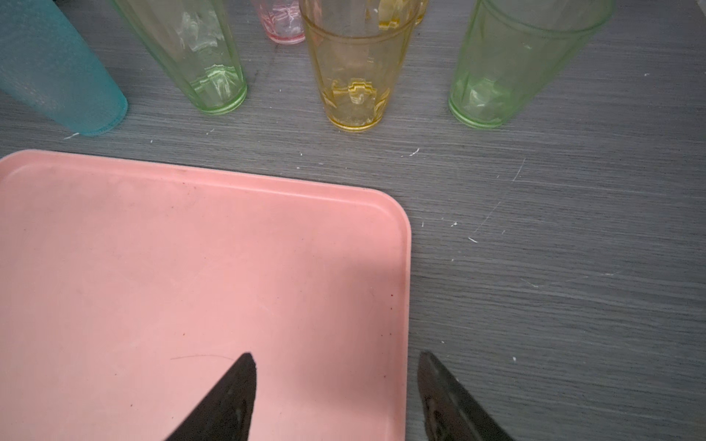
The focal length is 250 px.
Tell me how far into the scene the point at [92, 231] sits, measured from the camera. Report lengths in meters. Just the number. 0.210
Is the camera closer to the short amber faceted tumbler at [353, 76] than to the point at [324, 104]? Yes.
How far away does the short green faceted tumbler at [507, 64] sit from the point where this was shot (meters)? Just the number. 0.175
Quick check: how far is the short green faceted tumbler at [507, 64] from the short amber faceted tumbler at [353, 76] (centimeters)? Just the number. 11.0
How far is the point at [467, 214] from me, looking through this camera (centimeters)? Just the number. 20.3
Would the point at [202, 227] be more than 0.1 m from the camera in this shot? Yes.
